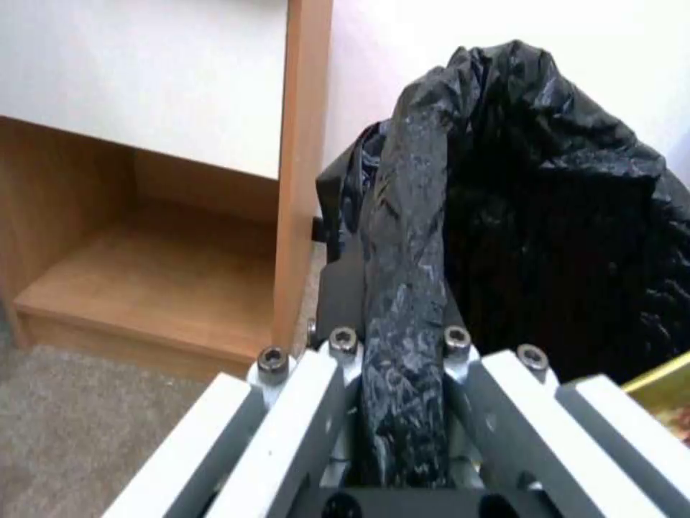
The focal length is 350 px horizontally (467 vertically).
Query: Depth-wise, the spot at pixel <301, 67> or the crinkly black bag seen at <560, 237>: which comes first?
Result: The crinkly black bag seen at <560, 237>.
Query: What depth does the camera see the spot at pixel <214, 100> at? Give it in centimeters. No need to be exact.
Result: 36 centimeters.
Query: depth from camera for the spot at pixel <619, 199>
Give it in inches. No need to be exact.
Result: 7 inches.
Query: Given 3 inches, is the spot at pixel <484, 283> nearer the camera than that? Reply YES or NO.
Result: NO.
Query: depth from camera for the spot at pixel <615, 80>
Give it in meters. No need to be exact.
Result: 0.70 meters.
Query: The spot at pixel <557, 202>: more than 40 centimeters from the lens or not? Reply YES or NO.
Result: NO.
